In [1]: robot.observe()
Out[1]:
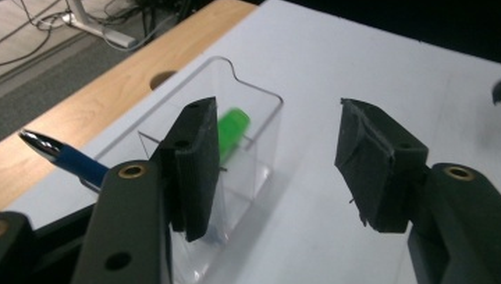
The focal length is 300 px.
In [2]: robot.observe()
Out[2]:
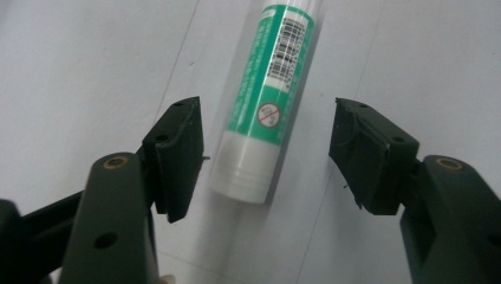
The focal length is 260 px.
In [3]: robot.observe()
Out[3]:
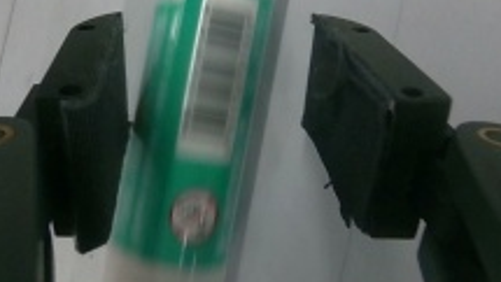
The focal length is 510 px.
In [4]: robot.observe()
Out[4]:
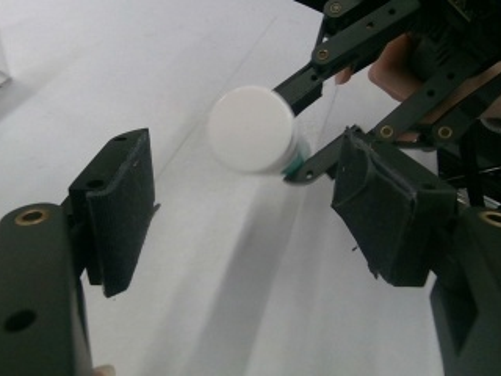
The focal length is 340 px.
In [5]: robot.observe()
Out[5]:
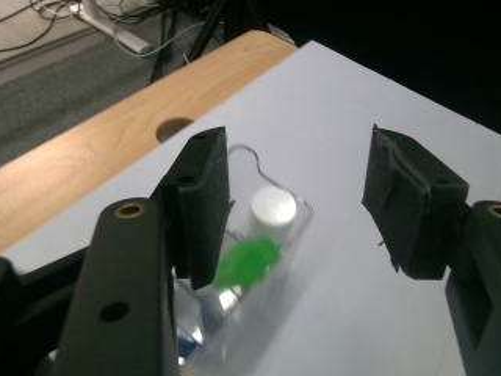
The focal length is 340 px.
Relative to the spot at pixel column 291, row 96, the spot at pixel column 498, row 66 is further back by 32.6 cm.
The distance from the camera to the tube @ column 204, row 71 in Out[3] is 9.6 cm.
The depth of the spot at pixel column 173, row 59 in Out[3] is 9.6 cm.
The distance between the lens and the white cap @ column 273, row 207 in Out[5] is 21.2 cm.
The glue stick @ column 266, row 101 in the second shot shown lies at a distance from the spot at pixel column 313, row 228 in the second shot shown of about 6.6 cm.
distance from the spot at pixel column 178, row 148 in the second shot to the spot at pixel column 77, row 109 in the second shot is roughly 9.5 cm
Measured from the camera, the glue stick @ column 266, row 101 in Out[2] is 10.3 cm away.
